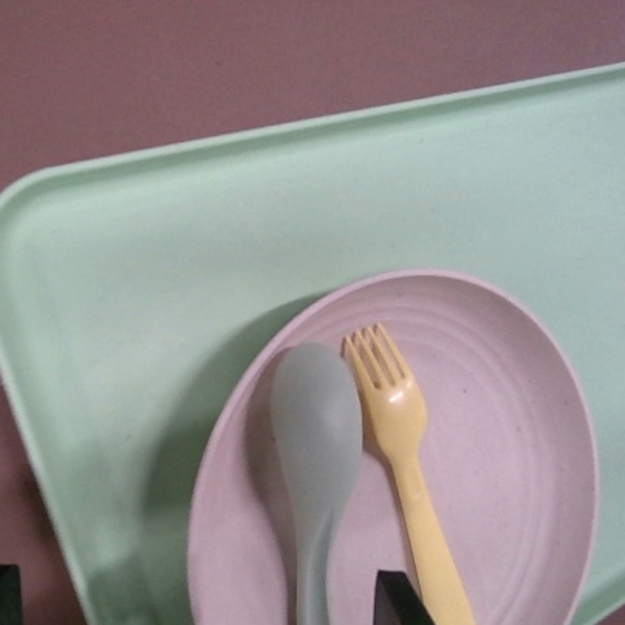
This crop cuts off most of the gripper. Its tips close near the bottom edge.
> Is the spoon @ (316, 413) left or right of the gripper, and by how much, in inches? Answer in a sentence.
The left/right displacement of the spoon @ (316, 413) relative to the tool tip is 1.5 in to the right.
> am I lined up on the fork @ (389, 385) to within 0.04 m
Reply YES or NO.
NO
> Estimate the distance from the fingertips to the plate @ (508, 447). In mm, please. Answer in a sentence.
Measured from the fingertips, the plate @ (508, 447) is 175 mm away.
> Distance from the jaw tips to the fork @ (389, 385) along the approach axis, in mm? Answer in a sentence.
Only counting the approach direction, the fork @ (389, 385) is forward of the fingertip plane by 74 mm.
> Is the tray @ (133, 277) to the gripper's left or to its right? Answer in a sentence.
To reach the tray @ (133, 277), the hand has to go left.
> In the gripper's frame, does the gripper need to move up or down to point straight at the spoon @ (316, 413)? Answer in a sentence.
For pointing at the spoon @ (316, 413), the required vertical shift in the gripper frame is up.
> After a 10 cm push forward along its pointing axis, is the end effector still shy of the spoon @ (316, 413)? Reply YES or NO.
NO
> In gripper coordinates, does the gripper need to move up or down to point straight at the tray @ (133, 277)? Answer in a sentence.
To aim directly at the tray @ (133, 277), the end effector must shift, in its own frame, up.
